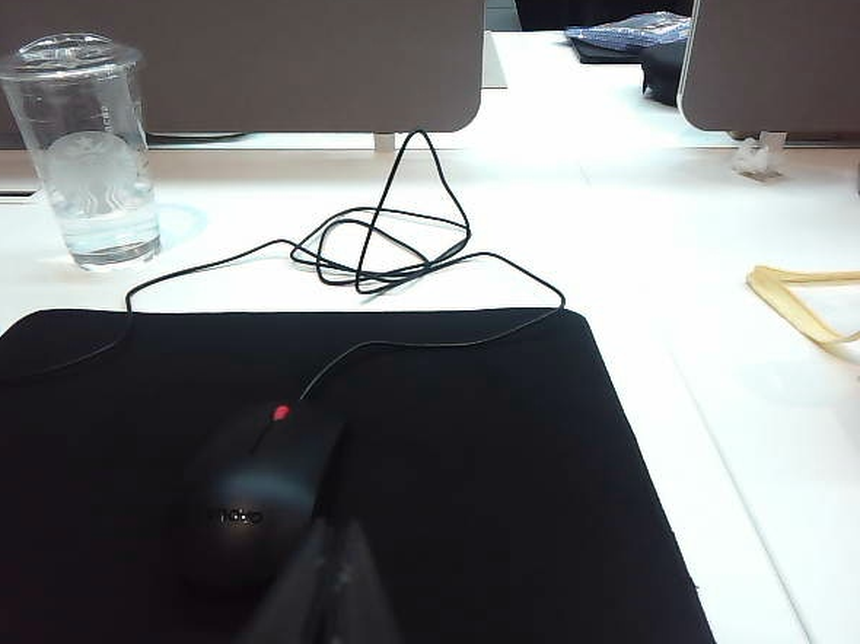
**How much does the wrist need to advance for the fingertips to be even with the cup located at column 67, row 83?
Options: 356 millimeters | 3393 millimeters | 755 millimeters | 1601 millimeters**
356 millimeters

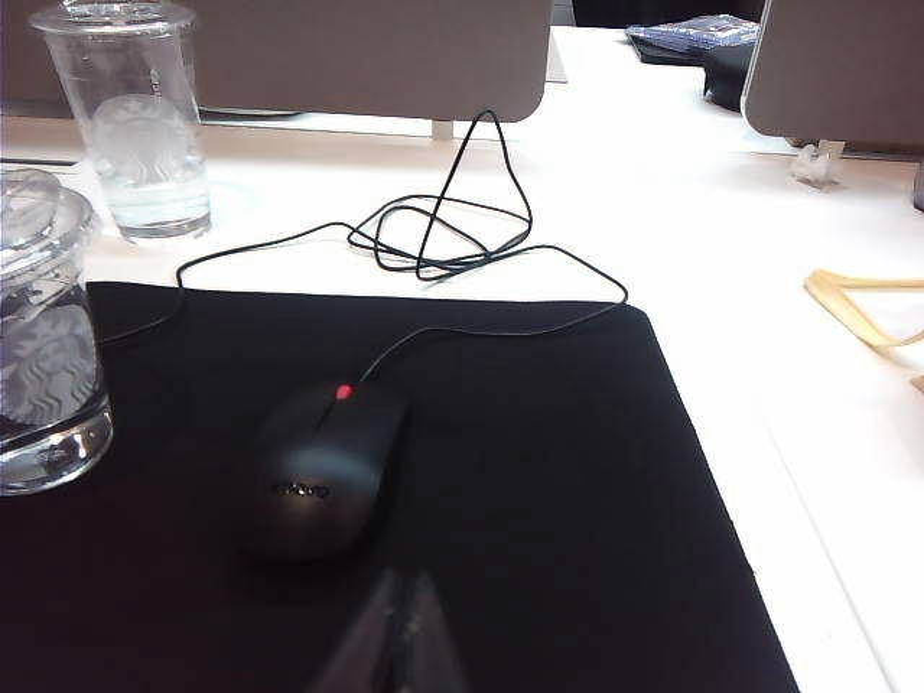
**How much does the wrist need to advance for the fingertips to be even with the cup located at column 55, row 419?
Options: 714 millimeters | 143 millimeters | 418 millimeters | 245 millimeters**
143 millimeters

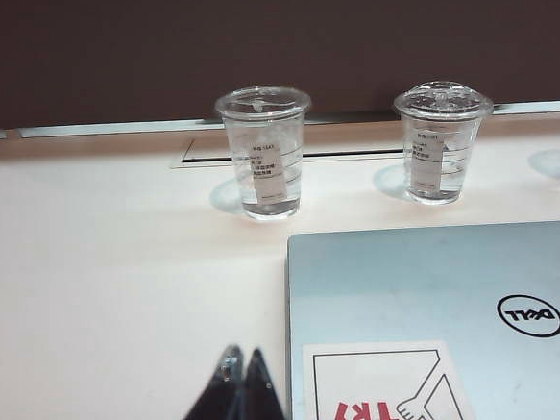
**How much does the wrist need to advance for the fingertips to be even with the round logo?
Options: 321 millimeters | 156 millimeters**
156 millimeters

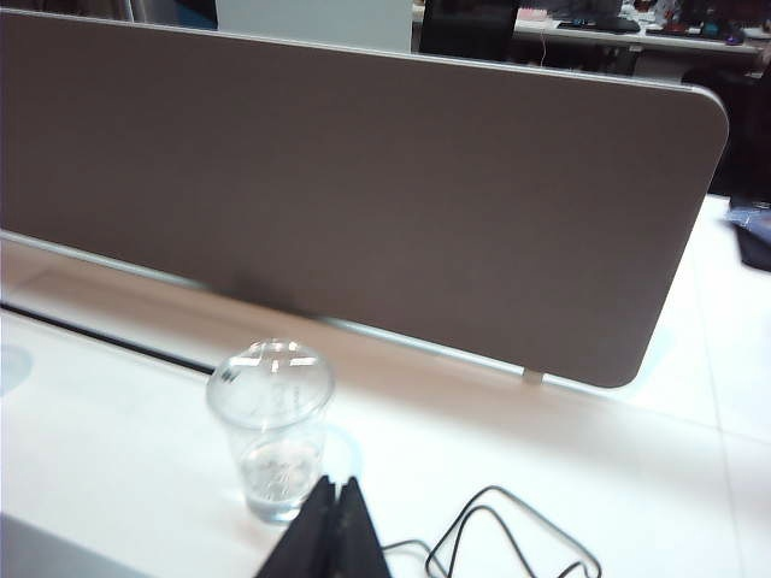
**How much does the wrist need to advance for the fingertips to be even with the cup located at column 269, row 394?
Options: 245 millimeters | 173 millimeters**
245 millimeters

